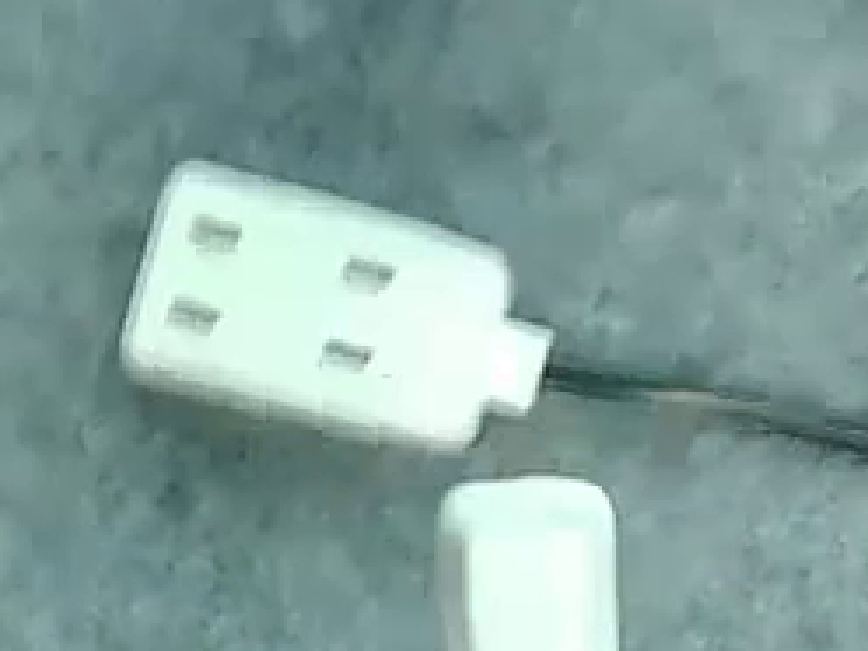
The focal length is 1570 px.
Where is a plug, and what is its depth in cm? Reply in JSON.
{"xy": [302, 306], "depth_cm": 21.5}
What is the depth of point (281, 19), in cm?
23.5
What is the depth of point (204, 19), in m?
0.23
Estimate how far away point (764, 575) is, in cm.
23.1
